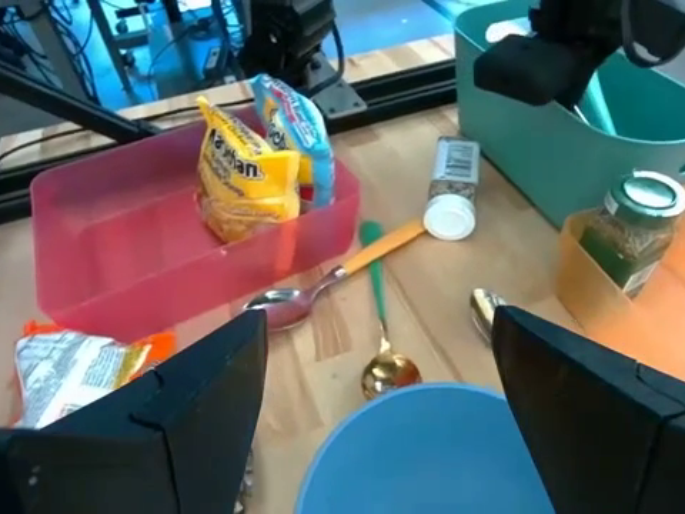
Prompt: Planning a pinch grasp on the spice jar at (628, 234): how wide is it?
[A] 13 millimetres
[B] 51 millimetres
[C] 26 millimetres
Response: [B]

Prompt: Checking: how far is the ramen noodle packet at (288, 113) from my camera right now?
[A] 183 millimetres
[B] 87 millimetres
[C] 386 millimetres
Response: [C]

